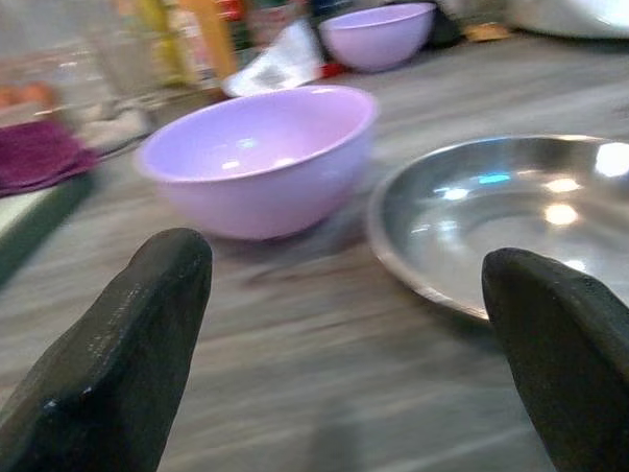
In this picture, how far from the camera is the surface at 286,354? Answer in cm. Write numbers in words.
Nineteen centimetres.
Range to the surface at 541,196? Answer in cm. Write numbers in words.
Twenty-three centimetres.
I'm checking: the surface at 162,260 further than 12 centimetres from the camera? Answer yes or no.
No.
